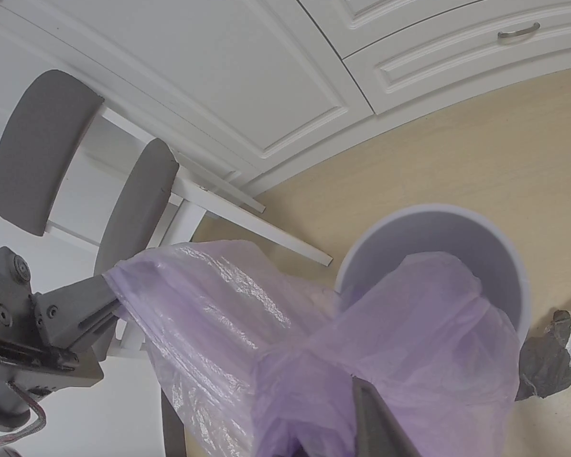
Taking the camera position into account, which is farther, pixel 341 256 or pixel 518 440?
pixel 341 256

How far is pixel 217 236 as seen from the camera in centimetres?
106.2

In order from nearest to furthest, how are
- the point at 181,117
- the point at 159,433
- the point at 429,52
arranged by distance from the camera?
the point at 429,52 → the point at 181,117 → the point at 159,433

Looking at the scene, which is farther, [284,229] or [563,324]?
[284,229]

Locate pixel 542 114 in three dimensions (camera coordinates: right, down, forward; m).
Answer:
(0.576, -0.296, 0.359)

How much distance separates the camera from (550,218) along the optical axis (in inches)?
11.83

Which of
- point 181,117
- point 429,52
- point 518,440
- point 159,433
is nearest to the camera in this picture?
point 518,440

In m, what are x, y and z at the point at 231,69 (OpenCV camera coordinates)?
(-0.132, -0.353, 0.514)

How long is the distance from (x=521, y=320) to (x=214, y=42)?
2.206 feet

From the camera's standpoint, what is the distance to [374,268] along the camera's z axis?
0.334 meters

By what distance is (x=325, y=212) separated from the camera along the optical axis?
70.4 centimetres

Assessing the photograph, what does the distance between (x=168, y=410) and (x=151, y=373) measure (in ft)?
0.560

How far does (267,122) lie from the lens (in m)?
0.649

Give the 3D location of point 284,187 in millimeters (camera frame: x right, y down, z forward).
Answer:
(-5, -143, 877)

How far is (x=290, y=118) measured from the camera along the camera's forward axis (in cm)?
63.7

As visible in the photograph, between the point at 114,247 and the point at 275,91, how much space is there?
0.472 m

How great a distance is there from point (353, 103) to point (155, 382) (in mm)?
1175

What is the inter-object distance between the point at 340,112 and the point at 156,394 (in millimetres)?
1170

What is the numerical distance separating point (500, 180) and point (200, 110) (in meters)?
0.727

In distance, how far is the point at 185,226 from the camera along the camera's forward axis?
0.392m

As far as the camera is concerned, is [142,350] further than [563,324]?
Yes

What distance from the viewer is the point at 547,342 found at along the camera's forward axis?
203 millimetres

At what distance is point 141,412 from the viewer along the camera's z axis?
0.754 meters
